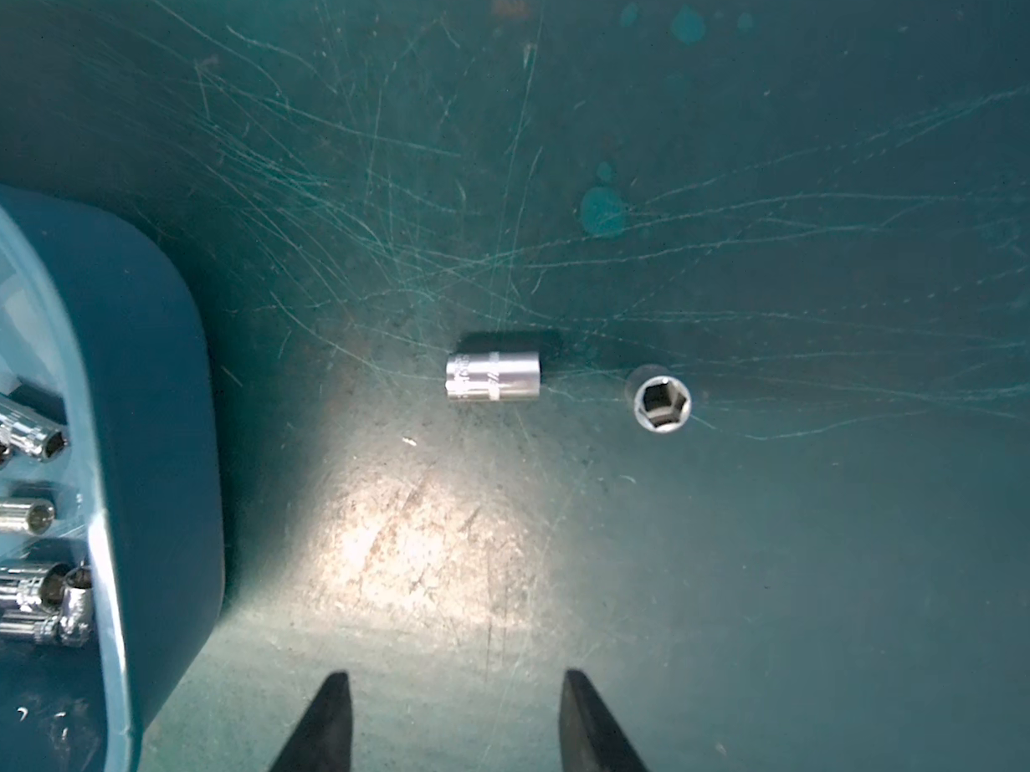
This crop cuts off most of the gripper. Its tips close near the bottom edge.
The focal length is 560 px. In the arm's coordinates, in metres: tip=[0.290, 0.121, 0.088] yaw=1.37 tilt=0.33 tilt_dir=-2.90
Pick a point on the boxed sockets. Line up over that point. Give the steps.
Boxed sockets: at (5, 443)
Spot straight below the gripper: (494, 540)
Offset right in the image: about -0.165 m
Offset up in the image: about 0.022 m
Image right, in the arm's axes = (cos(yaw), sin(yaw)) = (cos(1.37), sin(1.37)) = (0.199, 0.980)
Image up, in the arm's axes = (-sin(yaw), cos(yaw)) = (-0.980, 0.199)
Move = offset right * image right + offset up * image up = -0.165 * (0.199, 0.980) + 0.022 * (-0.980, 0.199) = (-0.054, -0.157) m
Goal = tip + move = (0.290, 0.121) + (-0.054, -0.157) = (0.236, -0.036) m
Length of the move = sqrt((-0.054)^2 + (-0.157)^2) = 0.166 m
Lined up to begin with (within 0.02 m)? 0.166 >= 0.02, so no
